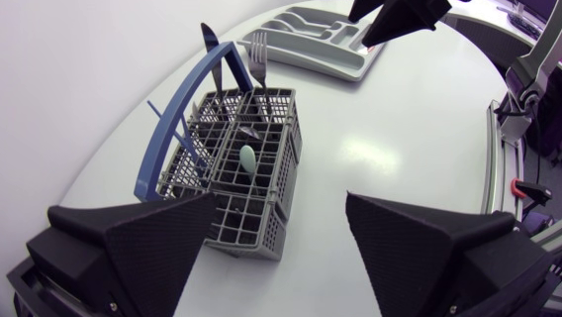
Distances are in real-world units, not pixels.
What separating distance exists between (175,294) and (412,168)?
1.205 ft

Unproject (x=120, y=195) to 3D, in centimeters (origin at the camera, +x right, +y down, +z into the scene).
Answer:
(-36.5, 9.2, 41.1)

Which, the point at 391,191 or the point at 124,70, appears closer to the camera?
the point at 391,191

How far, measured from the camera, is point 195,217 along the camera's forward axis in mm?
88

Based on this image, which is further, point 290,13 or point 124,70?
point 290,13

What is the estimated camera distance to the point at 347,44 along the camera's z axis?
0.48 meters

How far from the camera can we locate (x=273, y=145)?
0.850 feet

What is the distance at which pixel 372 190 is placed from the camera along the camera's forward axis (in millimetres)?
324

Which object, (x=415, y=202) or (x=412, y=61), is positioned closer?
(x=415, y=202)

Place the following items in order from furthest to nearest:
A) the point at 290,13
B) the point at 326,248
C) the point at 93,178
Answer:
the point at 290,13 > the point at 93,178 > the point at 326,248

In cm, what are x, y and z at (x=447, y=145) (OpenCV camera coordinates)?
(30.9, -1.8, 33.2)

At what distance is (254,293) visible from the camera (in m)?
0.27

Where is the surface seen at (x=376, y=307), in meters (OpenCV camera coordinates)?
(0.125, 0.202, 0.232)

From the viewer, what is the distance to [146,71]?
1.904 ft

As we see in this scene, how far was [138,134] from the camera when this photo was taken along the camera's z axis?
51.1 centimetres

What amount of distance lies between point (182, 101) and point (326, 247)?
0.842 ft

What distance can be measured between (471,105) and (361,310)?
473 mm

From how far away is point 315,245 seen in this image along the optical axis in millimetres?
299

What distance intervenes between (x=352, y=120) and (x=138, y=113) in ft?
1.94

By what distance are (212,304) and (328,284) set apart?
172 millimetres

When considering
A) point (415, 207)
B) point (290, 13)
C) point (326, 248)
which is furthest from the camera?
point (290, 13)

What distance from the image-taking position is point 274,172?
23.5 centimetres

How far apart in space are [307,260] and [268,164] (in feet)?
0.50
